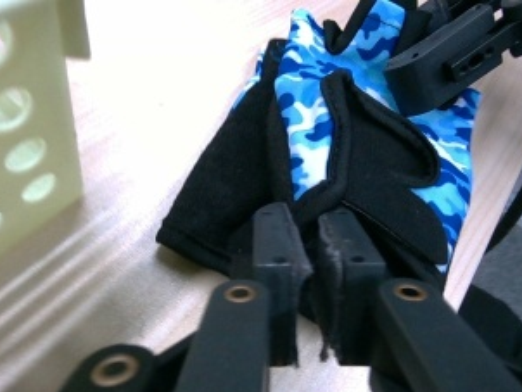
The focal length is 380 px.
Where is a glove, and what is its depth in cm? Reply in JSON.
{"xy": [374, 161], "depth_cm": 12.7}
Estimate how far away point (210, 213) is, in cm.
11.1
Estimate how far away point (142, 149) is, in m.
0.136
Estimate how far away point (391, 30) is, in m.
0.151
